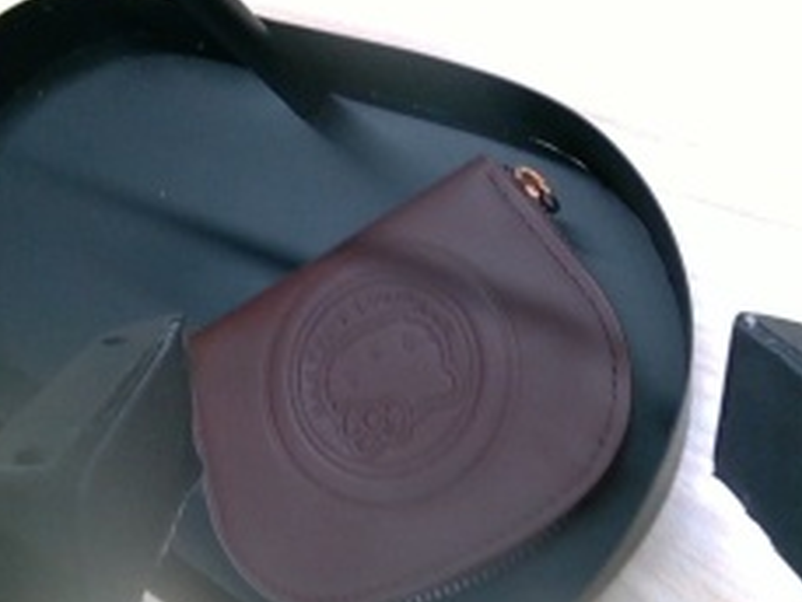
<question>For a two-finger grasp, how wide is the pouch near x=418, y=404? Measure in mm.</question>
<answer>About 106 millimetres</answer>
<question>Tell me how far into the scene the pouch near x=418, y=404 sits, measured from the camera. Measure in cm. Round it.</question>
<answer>About 17 centimetres</answer>
